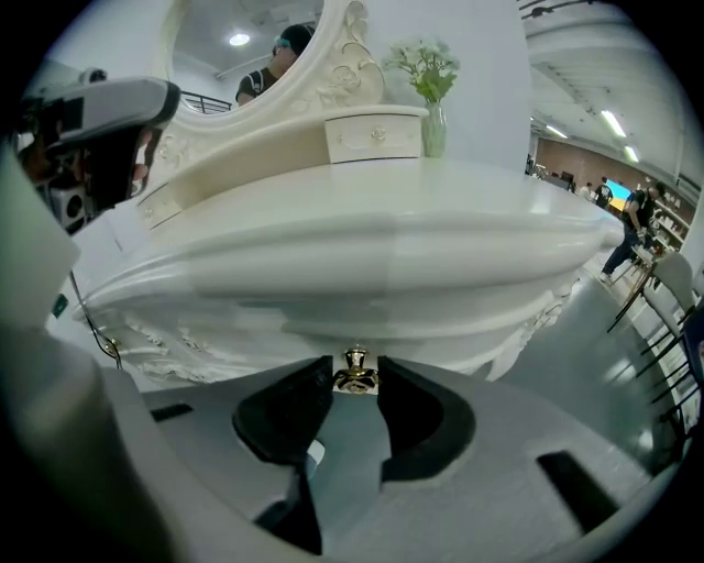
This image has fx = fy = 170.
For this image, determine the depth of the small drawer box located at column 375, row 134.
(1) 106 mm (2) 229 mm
2
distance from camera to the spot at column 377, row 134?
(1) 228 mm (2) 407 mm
1
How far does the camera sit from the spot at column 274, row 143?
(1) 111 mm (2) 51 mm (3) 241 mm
3
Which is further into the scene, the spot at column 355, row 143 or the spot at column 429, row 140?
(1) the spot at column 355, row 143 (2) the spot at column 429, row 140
2
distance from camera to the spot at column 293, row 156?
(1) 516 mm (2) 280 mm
2
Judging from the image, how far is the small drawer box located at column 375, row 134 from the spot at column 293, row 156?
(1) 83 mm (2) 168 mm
2
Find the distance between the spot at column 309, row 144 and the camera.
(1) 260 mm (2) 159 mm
1
